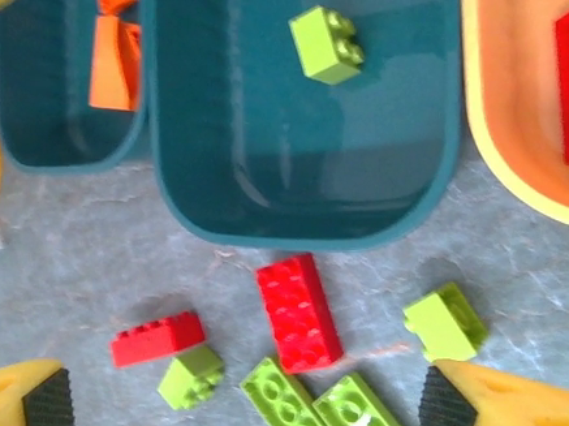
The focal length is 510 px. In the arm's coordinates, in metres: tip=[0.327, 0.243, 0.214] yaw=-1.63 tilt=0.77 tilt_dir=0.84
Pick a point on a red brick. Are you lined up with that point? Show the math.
Red brick: at (297, 309)
Where the gripper would land if lowered straight down: (485, 260)
Error right in the image ≈ -0.096 m
Error up in the image ≈ -0.034 m
Image right, in the arm's axes = (cos(yaw), sin(yaw)) = (cos(-1.63), sin(-1.63)) = (-0.059, -0.998)
Image up, in the arm's axes = (-sin(yaw), cos(yaw)) = (0.998, -0.059)
Move = error right * image right + error up * image up = -0.096 * (-0.059, -0.998) + (-0.034) * (0.998, -0.059) = (-0.028, 0.098) m
Target = tip + move = (0.327, 0.243) + (-0.028, 0.098) = (0.299, 0.341) m
Length of the move = sqrt((-0.028)^2 + 0.098^2) = 0.102 m
Lined up (within 0.02 m)? 0.102 >= 0.02, so no
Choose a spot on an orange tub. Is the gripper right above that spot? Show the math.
Orange tub: at (512, 143)
Where the gripper would land if lowered straight down: (485, 260)
Error right in the image ≈ 0.019 m
Error up in the image ≈ 0.053 m
Image right, in the arm's axes = (cos(yaw), sin(yaw)) = (cos(-1.63), sin(-1.63)) = (-0.059, -0.998)
Image up, in the arm's axes = (-sin(yaw), cos(yaw)) = (0.998, -0.059)
Move = error right * image right + error up * image up = 0.019 * (-0.059, -0.998) + 0.053 * (0.998, -0.059) = (0.052, -0.022) m
Target = tip + move = (0.327, 0.243) + (0.052, -0.022) = (0.379, 0.221) m
Length of the move = sqrt(0.052^2 + (-0.022)^2) = 0.056 m
Lined up (within 0.02 m)? 0.056 >= 0.02, so no
